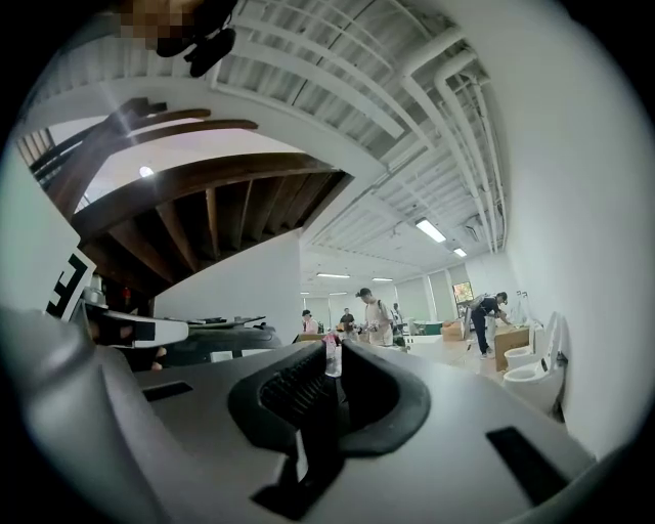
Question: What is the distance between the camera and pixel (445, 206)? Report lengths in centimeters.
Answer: About 232.0cm.

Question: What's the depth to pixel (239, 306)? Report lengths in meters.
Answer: Somewhere near 1.745m.

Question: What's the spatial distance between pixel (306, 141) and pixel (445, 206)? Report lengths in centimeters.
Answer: ~258.3cm

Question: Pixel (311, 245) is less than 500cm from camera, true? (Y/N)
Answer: Y

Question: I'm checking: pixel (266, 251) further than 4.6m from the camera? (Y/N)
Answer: N

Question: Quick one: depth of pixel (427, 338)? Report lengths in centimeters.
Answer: Maybe 315.2cm.

